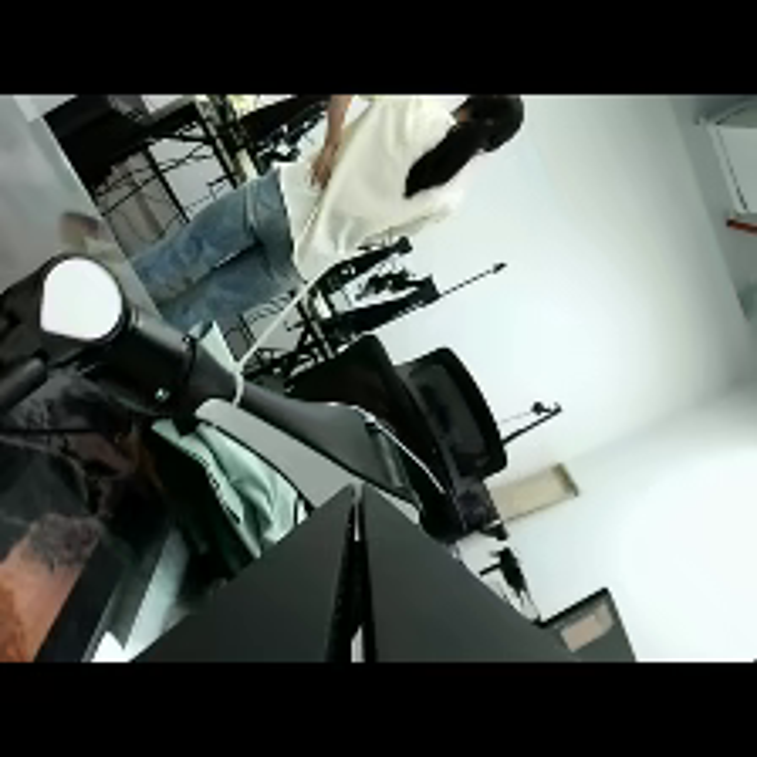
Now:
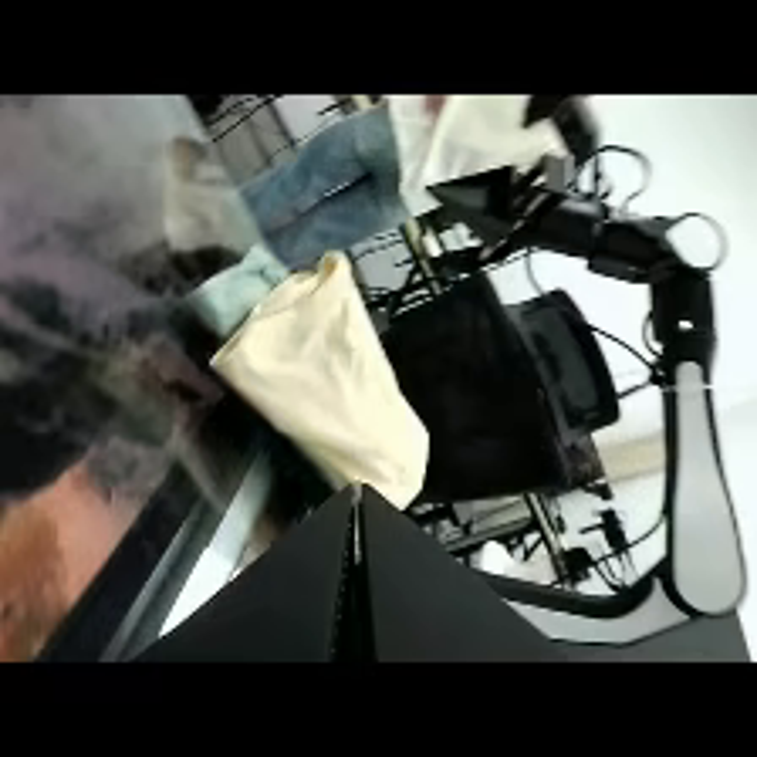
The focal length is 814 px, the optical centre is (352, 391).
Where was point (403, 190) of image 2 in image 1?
[294, 257]
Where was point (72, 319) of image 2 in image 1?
out of view
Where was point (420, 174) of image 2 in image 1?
[310, 241]
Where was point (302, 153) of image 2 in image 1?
[193, 224]
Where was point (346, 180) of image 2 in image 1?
[237, 249]
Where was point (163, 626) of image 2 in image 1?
hidden
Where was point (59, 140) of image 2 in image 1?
out of view
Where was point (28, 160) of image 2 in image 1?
out of view
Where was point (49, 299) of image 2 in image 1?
out of view
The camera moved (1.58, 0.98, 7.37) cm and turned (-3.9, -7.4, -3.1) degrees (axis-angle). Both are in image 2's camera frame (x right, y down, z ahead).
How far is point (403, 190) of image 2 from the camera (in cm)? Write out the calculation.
Same point in image 1: (294, 257)
Lens distortion: small
With the camera's turn undone = (294, 257) rotated by (3.9, 7.4, 3.1) degrees = (408, 199)
Disparity in y = 199 − 190 = 9 px, too small to triangulate
Estimated depth ≈ 242.5 cm
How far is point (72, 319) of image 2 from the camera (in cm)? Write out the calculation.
Same point in image 1: out of view, so can't triangulate
Estimated depth ≈ 66.5 cm
